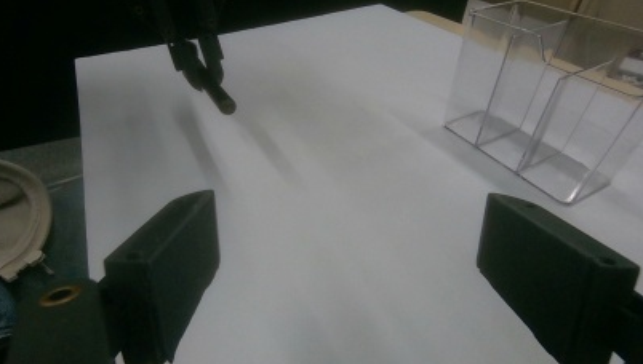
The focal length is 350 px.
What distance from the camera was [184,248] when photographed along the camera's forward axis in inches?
2.96

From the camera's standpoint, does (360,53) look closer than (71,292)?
No

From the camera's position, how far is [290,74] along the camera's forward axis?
41.8 centimetres

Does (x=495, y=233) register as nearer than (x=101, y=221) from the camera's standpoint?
Yes

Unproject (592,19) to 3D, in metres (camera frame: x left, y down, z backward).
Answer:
(-0.191, -0.115, -0.248)

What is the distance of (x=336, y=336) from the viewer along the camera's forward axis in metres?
0.179

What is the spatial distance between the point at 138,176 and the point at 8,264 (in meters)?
0.118

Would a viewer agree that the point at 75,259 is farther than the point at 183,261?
Yes

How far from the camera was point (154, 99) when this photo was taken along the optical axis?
0.373 m

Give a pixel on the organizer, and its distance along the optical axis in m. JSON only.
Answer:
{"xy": [547, 98], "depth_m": 0.232}

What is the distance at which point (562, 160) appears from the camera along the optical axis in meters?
0.239

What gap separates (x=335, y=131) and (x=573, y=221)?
195 mm

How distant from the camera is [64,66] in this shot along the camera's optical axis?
1.112m

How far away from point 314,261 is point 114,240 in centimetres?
13.5

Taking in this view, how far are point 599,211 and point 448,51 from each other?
296 millimetres

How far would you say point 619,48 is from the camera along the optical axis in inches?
9.44

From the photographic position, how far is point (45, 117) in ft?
3.938

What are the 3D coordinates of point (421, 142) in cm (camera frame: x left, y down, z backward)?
(-8.8, -3.5, -30.9)
